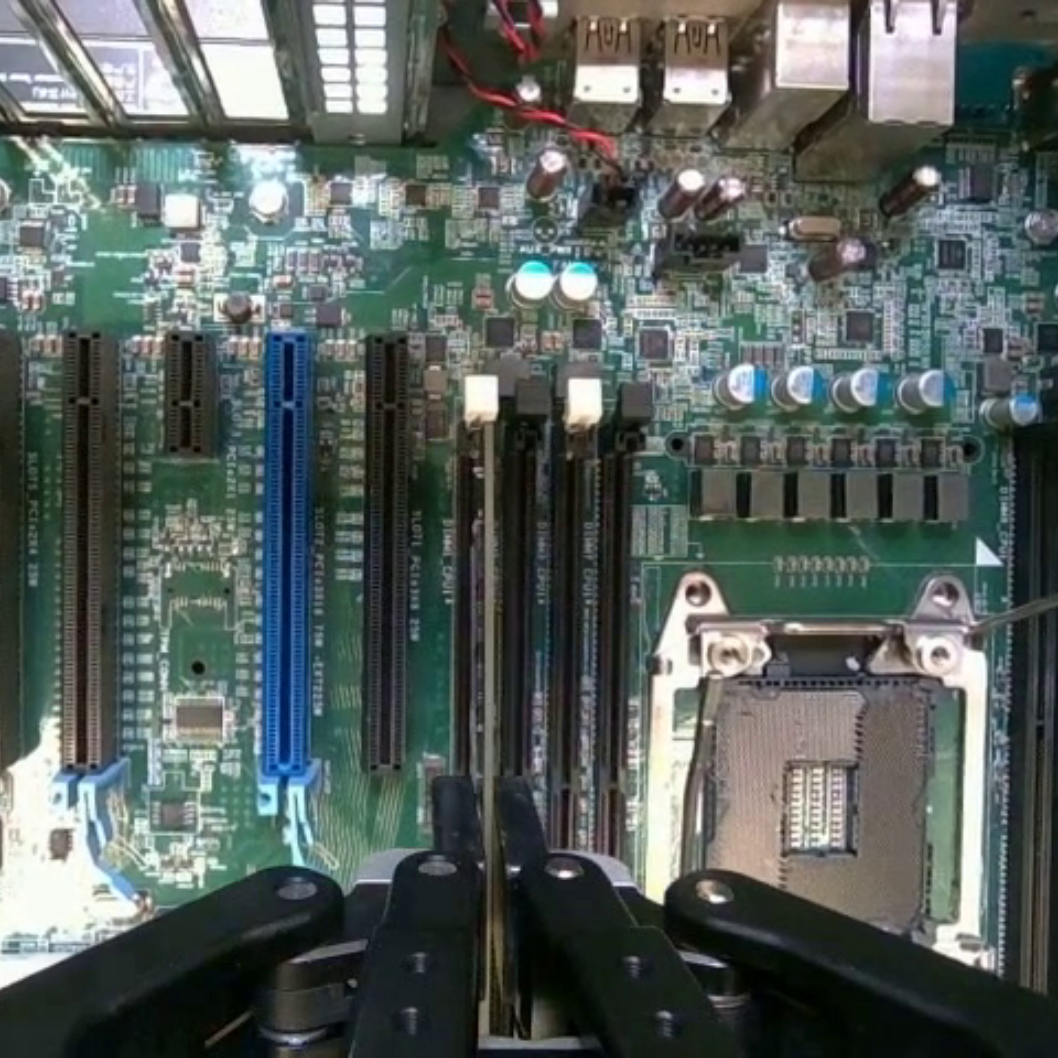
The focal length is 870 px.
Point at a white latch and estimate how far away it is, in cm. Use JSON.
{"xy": [481, 400], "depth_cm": 16.9}
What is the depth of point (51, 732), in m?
0.184
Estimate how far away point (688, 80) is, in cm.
17.1
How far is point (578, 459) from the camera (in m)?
0.183
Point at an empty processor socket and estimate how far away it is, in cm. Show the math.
Position in the image: (825, 803)
Opposite edges: (648, 759), (983, 765)
Span in the image = √((983 - 648)² + (765 - 759)²) = 335 px
Real span ≈ 7.7 cm
Distance from the camera = focal length · real span / span in the image = 870 · 7.7 / 335 = 20.0 cm
